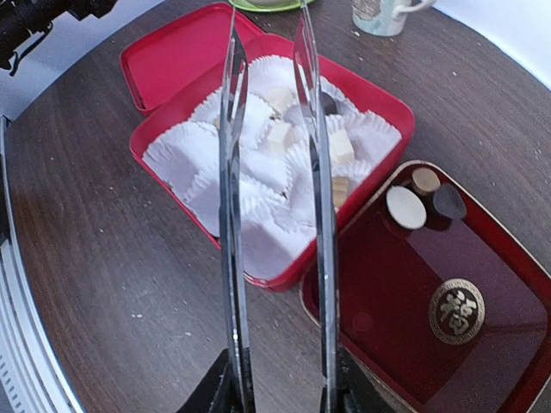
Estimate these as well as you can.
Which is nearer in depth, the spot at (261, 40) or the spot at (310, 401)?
spot at (310, 401)
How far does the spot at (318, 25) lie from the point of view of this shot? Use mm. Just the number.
350
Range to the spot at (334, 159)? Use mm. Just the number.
245
